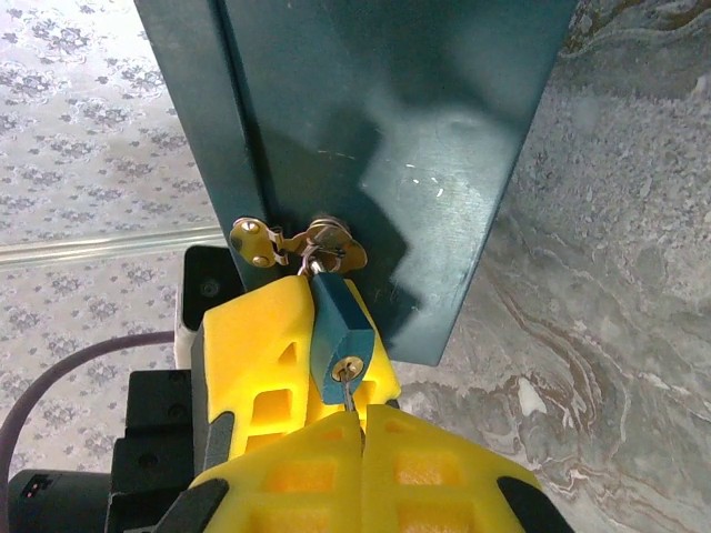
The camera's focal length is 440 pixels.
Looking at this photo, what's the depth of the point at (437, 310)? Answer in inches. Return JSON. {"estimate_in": 5.5}
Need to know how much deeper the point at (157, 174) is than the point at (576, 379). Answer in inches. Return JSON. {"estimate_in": 20.5}
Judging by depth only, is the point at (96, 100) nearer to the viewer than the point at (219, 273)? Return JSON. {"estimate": false}
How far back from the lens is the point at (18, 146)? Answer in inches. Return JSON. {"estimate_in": 22.8}
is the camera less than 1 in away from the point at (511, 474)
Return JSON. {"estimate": false}
